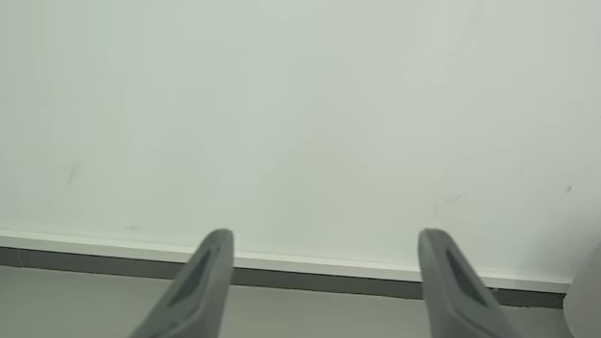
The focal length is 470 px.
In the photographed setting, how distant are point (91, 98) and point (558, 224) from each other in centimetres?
72.9

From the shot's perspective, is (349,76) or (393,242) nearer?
(349,76)

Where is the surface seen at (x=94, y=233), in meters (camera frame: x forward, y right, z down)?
(0.723, -0.317, 0.100)

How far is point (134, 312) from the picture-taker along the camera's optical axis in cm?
69.4

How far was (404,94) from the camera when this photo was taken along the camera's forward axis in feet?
2.095

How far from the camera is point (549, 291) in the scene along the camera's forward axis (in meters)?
0.779

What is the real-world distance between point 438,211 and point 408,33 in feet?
0.899

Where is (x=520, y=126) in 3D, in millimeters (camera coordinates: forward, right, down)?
(660, 318, -61)

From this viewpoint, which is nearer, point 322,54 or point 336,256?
point 322,54

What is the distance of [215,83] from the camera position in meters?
0.628

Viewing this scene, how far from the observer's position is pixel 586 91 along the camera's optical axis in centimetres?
64.0

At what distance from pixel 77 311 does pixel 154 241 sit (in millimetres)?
152

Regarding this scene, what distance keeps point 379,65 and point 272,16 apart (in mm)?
148

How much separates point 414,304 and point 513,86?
1.284ft

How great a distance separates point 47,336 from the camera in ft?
2.082

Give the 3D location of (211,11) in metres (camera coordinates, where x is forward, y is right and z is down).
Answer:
(0.591, -0.106, -0.189)

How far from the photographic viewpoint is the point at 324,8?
59.0cm

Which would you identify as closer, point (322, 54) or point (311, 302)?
point (322, 54)

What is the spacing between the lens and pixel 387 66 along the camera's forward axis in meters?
0.623

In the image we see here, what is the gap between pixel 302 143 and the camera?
66.6cm

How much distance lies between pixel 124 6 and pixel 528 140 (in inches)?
22.46
